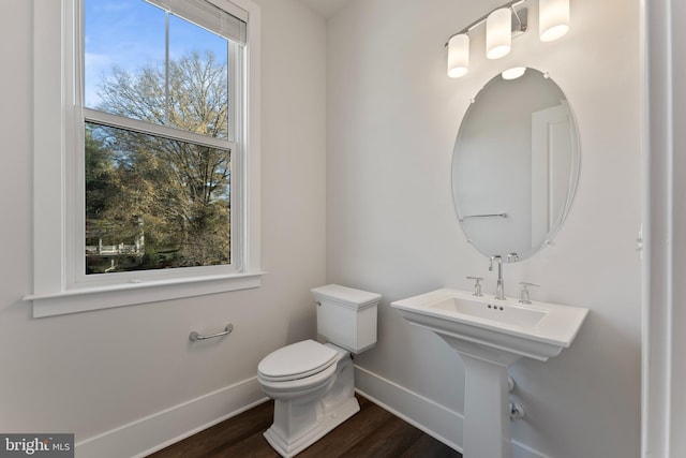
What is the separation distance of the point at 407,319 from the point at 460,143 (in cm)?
98

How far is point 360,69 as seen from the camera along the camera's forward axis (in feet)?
6.91

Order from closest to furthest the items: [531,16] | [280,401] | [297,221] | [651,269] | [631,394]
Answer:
[651,269], [631,394], [531,16], [280,401], [297,221]

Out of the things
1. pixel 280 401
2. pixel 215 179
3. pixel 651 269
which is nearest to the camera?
pixel 651 269

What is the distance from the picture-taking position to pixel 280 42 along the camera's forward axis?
210 cm

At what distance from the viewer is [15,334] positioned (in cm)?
123

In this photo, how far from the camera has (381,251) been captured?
1982 mm

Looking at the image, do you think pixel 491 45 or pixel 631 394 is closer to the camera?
pixel 631 394

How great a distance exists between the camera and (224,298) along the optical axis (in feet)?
6.01

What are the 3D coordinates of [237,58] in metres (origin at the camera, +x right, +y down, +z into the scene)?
(-0.70, -1.13, 1.96)

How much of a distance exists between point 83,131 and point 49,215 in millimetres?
429

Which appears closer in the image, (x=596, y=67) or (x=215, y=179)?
(x=596, y=67)

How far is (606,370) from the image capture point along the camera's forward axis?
1.19 metres

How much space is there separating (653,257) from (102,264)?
1.96m

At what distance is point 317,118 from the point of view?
2.35m

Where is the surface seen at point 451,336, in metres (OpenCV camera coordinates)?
(0.45, 0.44, 1.21)

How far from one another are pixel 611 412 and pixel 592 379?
127mm

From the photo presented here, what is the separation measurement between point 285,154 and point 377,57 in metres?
0.92

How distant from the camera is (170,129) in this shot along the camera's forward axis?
169 centimetres

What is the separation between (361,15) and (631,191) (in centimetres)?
193

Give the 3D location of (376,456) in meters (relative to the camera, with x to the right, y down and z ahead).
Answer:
(0.17, 1.16, 1.50)

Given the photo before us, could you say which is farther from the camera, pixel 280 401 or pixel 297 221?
pixel 297 221

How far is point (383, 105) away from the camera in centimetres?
196
